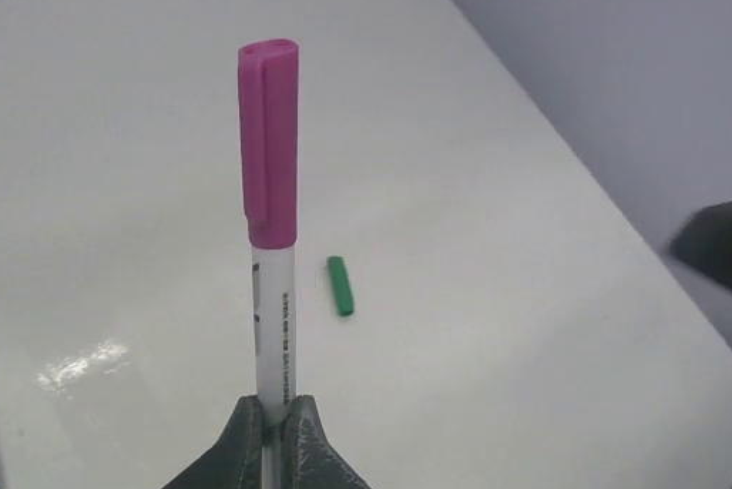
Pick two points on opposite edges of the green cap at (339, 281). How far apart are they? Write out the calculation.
Actual size ≈ 4.3 cm
Edge pixels: (334, 257), (348, 316)
Apparent size = sqrt((348 - 334)^2 + (316 - 257)^2) = 61 px
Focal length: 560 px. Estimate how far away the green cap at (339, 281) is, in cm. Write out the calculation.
Depth = focal length * actual size / apparent size = 560 * 4.3 / 61 = 39.5 cm
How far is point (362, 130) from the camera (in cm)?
46.9
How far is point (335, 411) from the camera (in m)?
0.342
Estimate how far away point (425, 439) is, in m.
0.359
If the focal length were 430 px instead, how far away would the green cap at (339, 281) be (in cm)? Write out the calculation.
Depth = focal length * actual size / apparent size = 430 * 4.3 / 61 = 30.3 cm
